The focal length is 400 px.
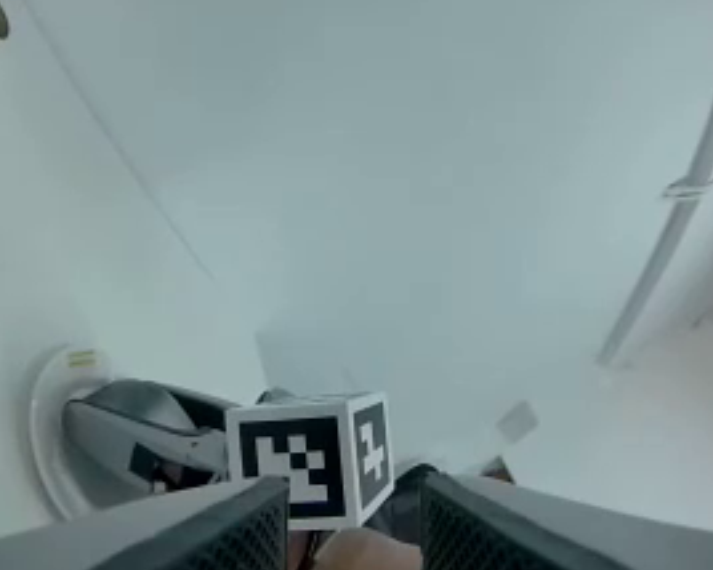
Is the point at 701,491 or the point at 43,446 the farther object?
the point at 701,491

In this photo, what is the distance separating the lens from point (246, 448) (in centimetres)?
21.6

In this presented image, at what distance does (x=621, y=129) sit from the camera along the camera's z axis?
2.606 ft

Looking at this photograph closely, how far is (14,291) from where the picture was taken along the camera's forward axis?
9.26 inches

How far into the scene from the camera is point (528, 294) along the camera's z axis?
3.880ft

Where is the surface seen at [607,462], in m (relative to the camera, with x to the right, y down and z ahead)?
(1.328, 0.952, 1.836)

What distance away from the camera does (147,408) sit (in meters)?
0.271

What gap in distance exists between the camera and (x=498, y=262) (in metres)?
1.000

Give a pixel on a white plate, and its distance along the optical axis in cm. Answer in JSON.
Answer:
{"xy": [46, 403], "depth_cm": 22.1}

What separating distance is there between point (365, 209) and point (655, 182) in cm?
91.3

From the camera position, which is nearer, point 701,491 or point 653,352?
point 701,491

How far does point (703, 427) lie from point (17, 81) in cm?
288.2

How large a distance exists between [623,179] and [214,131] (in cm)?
99.9

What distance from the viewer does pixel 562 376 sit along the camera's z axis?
197.2cm

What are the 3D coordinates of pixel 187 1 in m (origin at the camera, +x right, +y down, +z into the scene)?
(-0.205, -0.339, 0.402)

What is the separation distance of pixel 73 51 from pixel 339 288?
2.092 ft

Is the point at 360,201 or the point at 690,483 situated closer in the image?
the point at 360,201

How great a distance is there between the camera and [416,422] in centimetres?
162.4
